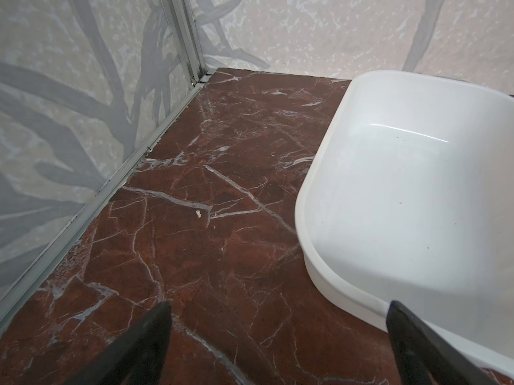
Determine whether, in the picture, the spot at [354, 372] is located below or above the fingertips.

below

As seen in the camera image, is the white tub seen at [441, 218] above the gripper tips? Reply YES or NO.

YES

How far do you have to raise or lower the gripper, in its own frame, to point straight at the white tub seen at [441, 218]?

down by 2.3 cm

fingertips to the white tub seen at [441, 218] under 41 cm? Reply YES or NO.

YES

